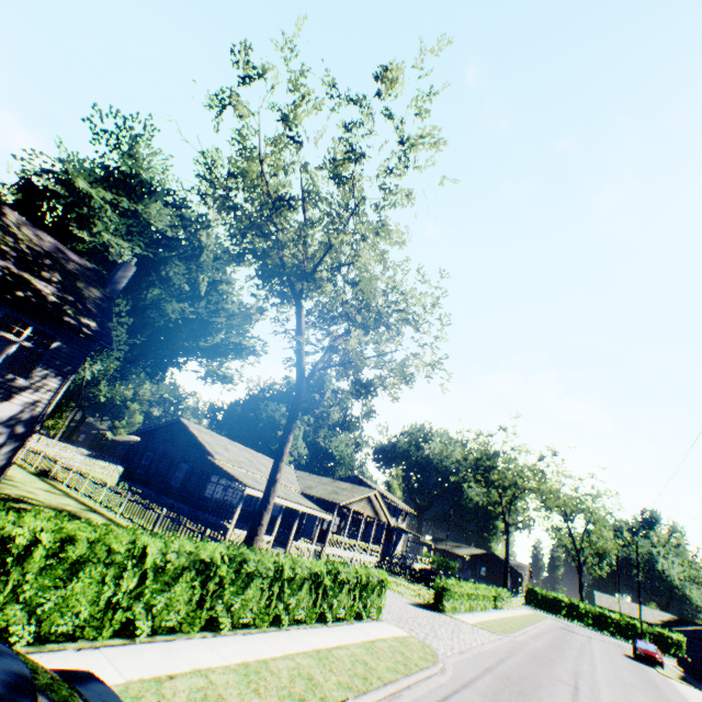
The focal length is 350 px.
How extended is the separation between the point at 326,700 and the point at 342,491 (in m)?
26.0

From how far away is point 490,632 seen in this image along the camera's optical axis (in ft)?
69.2

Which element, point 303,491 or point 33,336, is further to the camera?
point 303,491

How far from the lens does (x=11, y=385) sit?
42.0ft

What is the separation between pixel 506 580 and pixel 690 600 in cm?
6445

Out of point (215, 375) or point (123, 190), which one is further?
point (215, 375)

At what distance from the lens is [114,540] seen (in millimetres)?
6574

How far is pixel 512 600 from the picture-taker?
137 feet

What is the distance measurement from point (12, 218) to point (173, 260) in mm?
26716

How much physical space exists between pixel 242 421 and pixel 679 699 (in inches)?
2337

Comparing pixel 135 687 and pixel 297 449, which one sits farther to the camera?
pixel 297 449

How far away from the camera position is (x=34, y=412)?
526 inches

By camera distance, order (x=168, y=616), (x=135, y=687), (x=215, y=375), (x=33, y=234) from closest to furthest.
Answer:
1. (x=135, y=687)
2. (x=168, y=616)
3. (x=33, y=234)
4. (x=215, y=375)

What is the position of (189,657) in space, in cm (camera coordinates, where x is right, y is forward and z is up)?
(-315, 684, -597)

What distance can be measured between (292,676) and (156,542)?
4.05 meters

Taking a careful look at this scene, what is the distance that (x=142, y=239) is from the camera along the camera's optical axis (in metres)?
38.6

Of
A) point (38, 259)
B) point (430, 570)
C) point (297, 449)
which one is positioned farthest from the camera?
point (297, 449)

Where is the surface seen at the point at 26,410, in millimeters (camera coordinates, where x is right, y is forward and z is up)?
(-12156, 13164, -2242)

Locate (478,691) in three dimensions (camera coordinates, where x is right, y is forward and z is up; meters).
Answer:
(3.85, 10.58, -10.26)

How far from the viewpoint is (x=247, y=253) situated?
2086 cm

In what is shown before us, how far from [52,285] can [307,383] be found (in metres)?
11.7

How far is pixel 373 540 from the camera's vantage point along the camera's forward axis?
49.5m

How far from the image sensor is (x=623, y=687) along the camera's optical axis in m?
18.1
